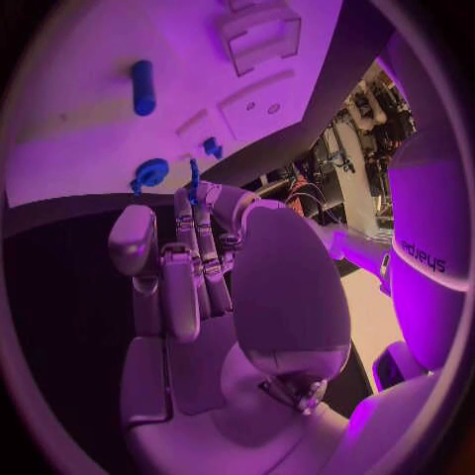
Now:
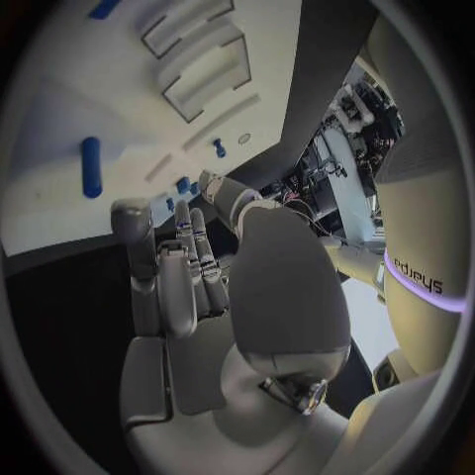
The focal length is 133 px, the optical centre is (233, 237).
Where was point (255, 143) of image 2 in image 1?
[281, 117]
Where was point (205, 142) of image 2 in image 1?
[242, 103]
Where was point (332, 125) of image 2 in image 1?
[343, 119]
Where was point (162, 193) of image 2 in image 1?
[186, 153]
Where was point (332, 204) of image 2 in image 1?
[339, 197]
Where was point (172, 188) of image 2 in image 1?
[198, 148]
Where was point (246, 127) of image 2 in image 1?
[278, 98]
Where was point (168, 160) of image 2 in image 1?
[202, 116]
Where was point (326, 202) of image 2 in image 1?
[333, 194]
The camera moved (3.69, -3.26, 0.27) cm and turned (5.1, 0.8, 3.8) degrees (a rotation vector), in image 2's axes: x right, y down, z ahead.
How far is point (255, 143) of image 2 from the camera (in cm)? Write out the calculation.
In image 1: (281, 117)
Lens distortion: too large to triangulate
Depth ≈ 23.2 cm
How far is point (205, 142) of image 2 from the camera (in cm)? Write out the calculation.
In image 1: (242, 103)
Lens distortion: too large to triangulate
Depth ≈ 16.0 cm
